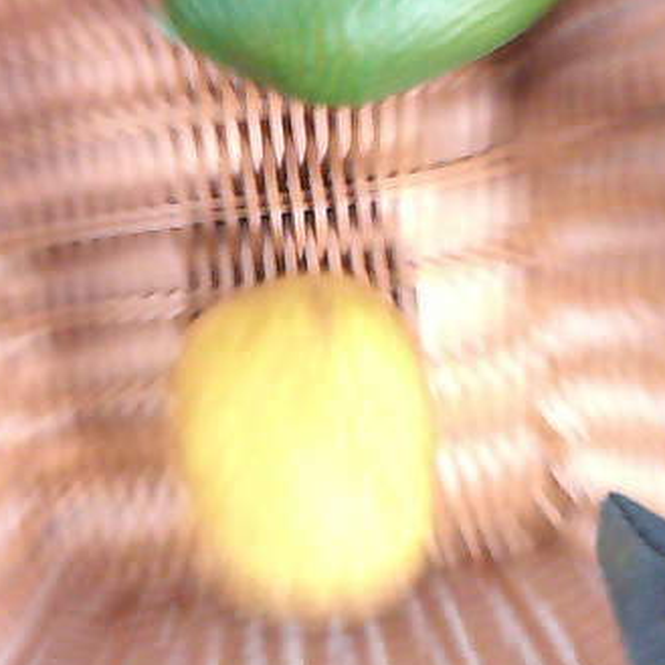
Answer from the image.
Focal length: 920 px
**Question:** The golden fruit located at (308,447): nearer than 2.6 cm to the end effector's fingertips? True or false?
**Answer:** false

